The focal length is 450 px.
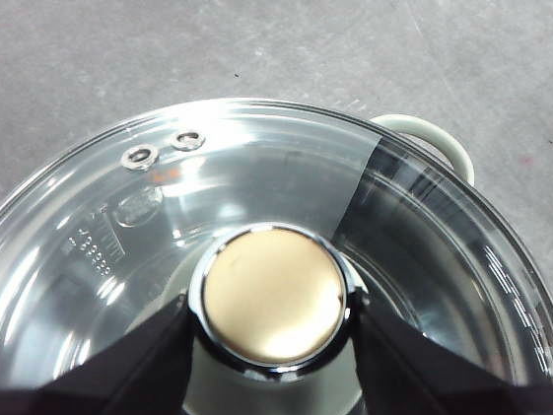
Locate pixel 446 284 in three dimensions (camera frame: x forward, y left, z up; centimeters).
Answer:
(21.8, -8.2, -3.7)

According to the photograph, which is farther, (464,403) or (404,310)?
(404,310)

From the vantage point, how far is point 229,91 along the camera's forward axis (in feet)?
1.402

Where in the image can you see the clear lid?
[79,283]

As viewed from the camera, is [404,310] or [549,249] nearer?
[404,310]

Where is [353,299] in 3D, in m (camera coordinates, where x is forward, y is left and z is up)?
(0.121, -0.021, -0.025)

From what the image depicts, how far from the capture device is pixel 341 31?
48.4cm

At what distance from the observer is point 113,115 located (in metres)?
0.400

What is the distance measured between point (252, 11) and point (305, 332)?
1.493 feet

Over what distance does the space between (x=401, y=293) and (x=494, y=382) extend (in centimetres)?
15.7

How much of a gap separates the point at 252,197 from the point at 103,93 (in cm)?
25.7

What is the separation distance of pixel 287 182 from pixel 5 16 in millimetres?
409

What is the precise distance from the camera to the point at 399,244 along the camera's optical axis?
0.757 ft

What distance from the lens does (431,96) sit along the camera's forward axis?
1.459 ft

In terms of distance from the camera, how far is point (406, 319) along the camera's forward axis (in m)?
0.229

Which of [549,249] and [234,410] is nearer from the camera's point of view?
[234,410]

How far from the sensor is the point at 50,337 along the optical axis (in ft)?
0.609

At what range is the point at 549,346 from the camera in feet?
0.582
